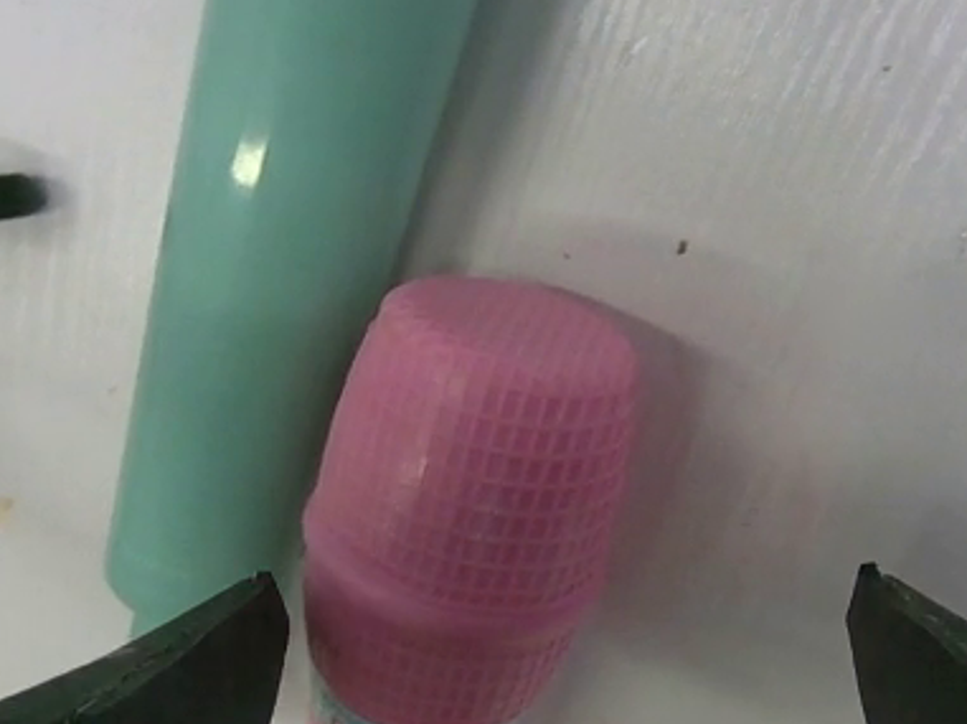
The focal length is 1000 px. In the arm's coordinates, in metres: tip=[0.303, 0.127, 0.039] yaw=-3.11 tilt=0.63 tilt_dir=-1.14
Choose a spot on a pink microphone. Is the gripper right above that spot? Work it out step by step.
Pink microphone: pixel (460, 514)
Where the gripper would land: (565, 599)
Error right in the picture: about -0.008 m
Error up in the picture: about 0.019 m
Picture right, in the arm's axes = (cos(yaw), sin(yaw)) = (cos(-3.11), sin(-3.11)) = (-1.000, -0.032)
Picture up, in the arm's axes = (-sin(yaw), cos(yaw)) = (0.032, -1.000)
Move = error right * picture right + error up * picture up = -0.008 * (-1.000, -0.032) + 0.019 * (0.032, -1.000) = (0.009, -0.019) m
Goal = tip + move = (0.303, 0.127) + (0.009, -0.019) = (0.312, 0.108) m
Distance to move = sqrt(0.009^2 + (-0.019)^2) = 0.021 m
Lined up (within 0.02 m)? 0.021 >= 0.02, so no
